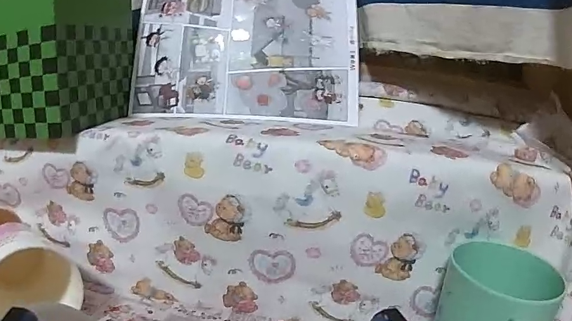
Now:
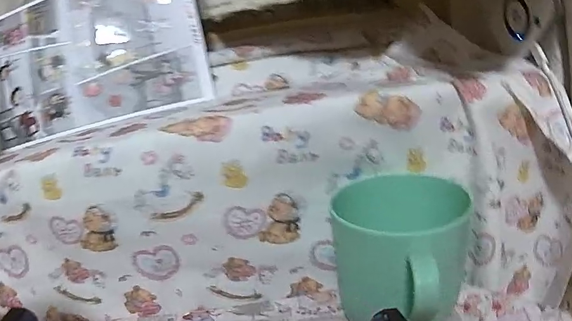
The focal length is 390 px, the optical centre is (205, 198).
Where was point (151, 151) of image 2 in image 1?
[306, 160]
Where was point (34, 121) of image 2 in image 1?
[175, 95]
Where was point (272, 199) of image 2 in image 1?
[399, 237]
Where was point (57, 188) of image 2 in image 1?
[200, 167]
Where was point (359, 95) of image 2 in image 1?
[496, 165]
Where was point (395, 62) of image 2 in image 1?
[522, 141]
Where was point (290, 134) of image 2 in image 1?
[433, 182]
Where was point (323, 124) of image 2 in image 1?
[461, 181]
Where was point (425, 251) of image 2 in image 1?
[526, 319]
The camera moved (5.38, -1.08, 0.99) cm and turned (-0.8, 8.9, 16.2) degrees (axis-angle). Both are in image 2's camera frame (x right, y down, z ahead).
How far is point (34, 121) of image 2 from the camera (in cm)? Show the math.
In image 1: (175, 95)
Lens distortion: too large to triangulate
Depth: about 35.1 cm
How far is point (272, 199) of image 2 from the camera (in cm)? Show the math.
In image 1: (399, 237)
Lens distortion: too large to triangulate
Depth: about 25.9 cm
